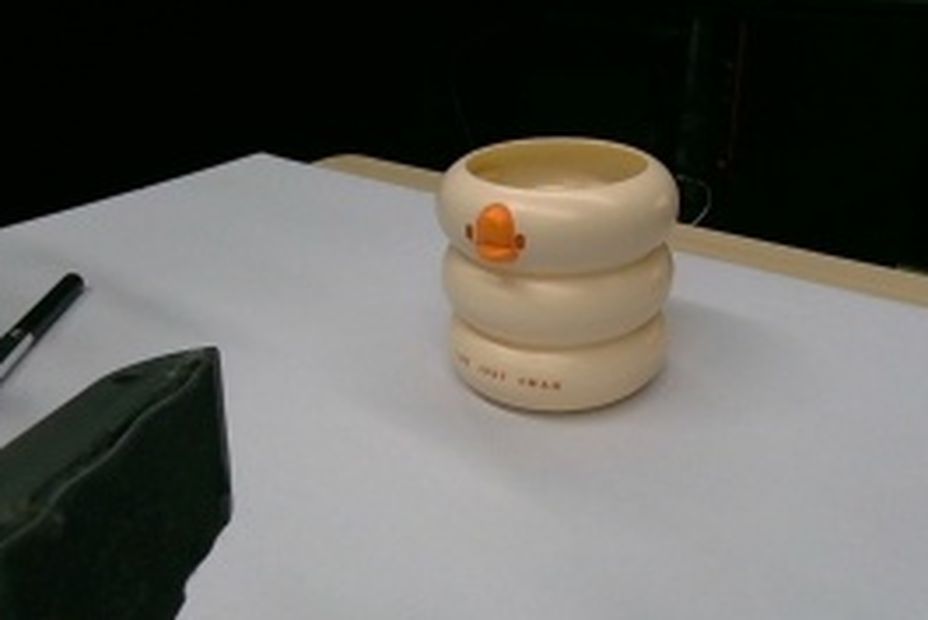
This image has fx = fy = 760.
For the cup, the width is 3.7 inches.
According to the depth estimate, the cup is 11.2 inches from the camera.
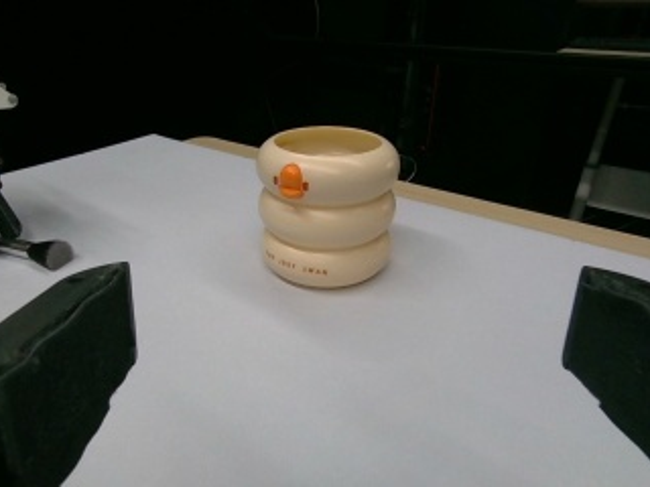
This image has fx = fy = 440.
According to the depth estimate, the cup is 10.9 inches from the camera.
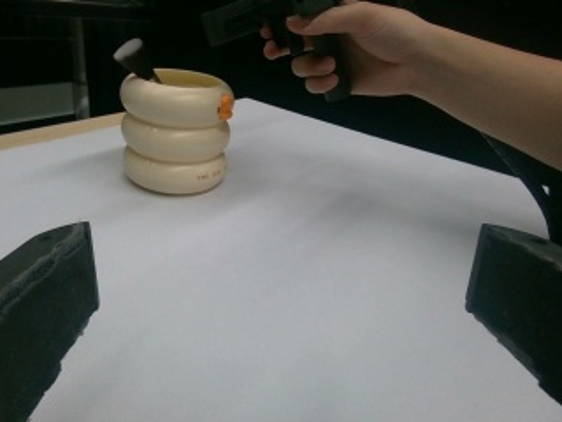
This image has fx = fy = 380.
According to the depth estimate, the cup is 12.4 inches from the camera.
